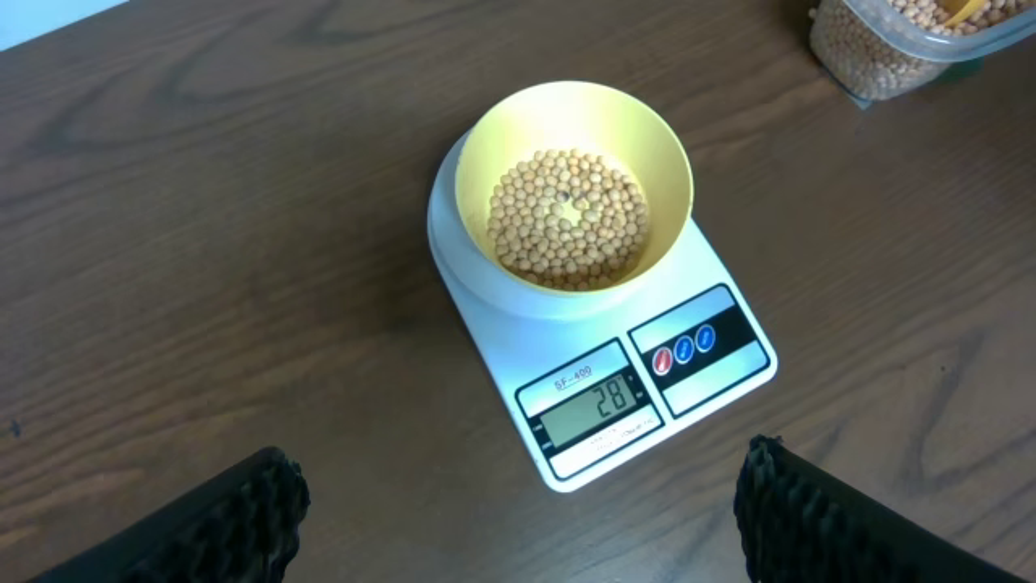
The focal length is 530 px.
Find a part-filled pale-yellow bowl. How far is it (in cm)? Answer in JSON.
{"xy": [567, 114], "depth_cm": 29.4}
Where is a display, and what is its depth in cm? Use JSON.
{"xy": [585, 412], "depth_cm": 29.1}
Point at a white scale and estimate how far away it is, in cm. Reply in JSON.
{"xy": [612, 371], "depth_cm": 29.6}
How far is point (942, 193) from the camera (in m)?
0.353
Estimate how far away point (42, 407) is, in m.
0.310
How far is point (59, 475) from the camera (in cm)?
29.8
